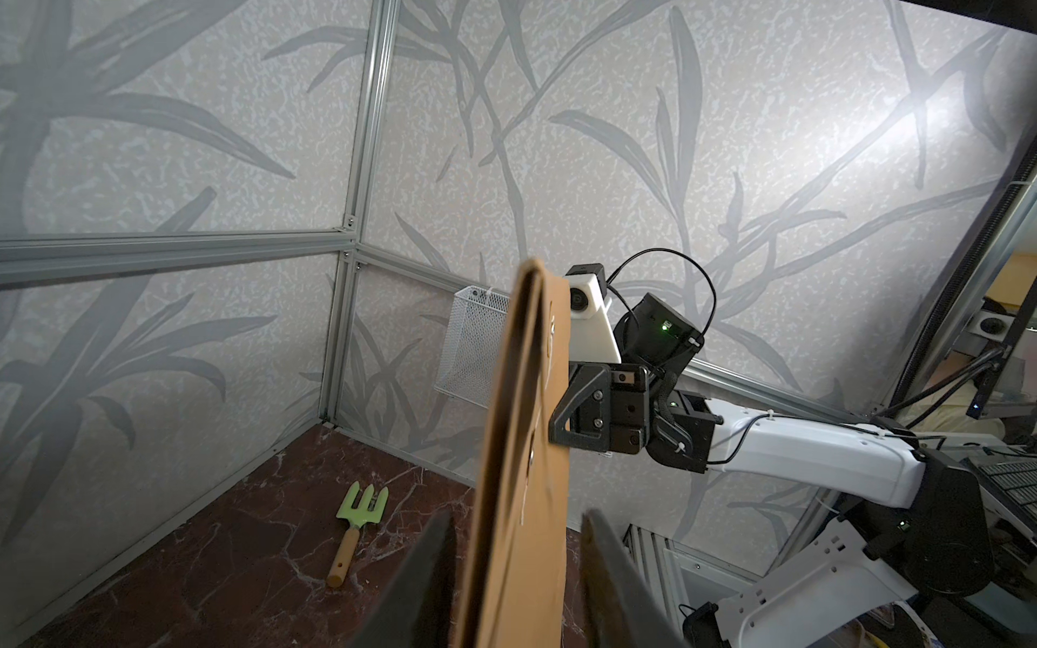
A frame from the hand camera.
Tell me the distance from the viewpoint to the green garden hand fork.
61.4 cm
